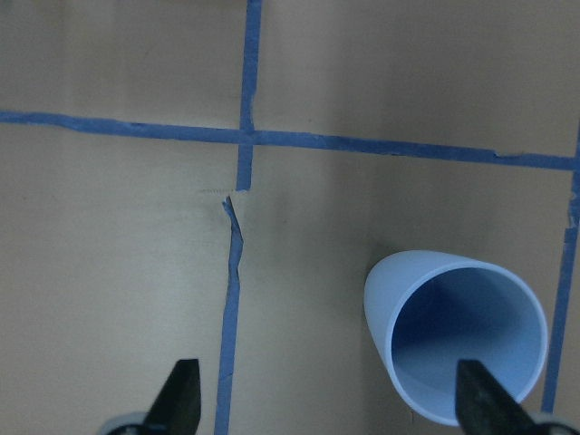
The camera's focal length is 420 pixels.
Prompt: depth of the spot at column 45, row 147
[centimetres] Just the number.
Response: 27.4

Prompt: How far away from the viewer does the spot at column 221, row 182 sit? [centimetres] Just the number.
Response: 28.2

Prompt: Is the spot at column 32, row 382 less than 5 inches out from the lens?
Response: no

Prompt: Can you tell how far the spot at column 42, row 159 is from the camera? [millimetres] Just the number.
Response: 275

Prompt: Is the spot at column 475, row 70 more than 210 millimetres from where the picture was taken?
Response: yes

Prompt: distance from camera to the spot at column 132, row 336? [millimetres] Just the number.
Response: 288

